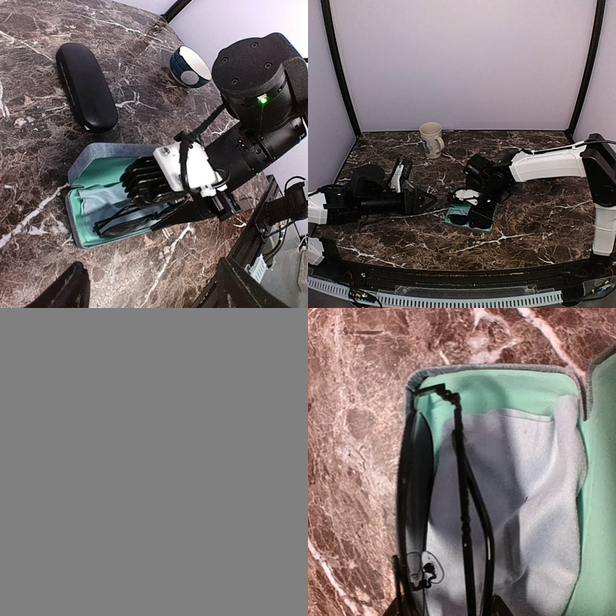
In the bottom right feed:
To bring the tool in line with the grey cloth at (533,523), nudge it right.
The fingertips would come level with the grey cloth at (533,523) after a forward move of 0.7 centimetres.
